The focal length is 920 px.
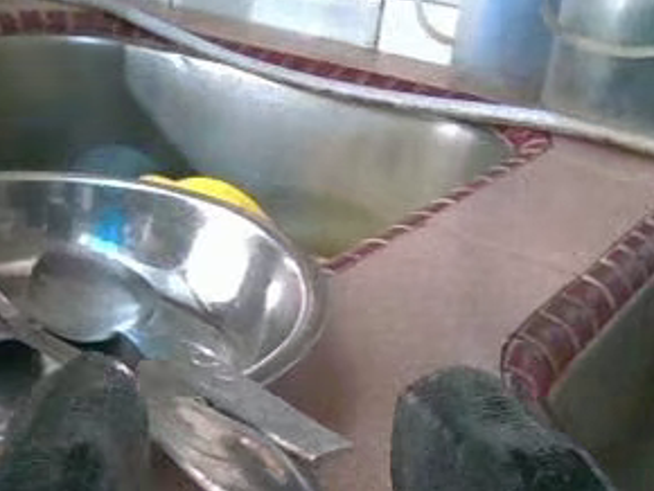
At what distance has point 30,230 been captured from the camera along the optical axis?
0.27 m

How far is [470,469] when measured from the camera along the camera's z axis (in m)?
0.08

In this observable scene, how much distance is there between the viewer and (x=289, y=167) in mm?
602

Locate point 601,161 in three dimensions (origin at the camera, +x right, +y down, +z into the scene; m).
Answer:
(0.128, -0.038, 0.457)

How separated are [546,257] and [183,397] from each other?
0.20 metres

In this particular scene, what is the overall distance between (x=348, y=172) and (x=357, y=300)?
0.30m

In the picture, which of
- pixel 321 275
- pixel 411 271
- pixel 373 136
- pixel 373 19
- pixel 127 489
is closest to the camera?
pixel 127 489

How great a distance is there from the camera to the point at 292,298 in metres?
0.23

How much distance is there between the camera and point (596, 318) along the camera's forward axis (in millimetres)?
311

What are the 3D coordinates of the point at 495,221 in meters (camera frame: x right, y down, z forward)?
(0.064, -0.008, 0.365)

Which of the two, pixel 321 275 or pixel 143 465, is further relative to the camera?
pixel 321 275

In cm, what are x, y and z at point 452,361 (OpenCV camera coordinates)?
(3.4, 3.3, 25.7)

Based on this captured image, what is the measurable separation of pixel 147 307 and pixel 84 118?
459mm

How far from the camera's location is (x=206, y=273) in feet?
0.84

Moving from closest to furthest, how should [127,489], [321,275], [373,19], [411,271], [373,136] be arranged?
[127,489], [321,275], [411,271], [373,136], [373,19]

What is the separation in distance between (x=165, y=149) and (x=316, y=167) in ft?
0.43

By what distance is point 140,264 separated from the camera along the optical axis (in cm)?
26.4

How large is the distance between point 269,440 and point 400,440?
0.06 metres

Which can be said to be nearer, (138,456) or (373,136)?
(138,456)

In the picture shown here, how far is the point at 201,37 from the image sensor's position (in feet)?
2.12

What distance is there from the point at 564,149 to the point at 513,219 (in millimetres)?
111

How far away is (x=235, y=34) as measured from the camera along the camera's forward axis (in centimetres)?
65.8

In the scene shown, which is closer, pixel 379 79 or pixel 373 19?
pixel 379 79
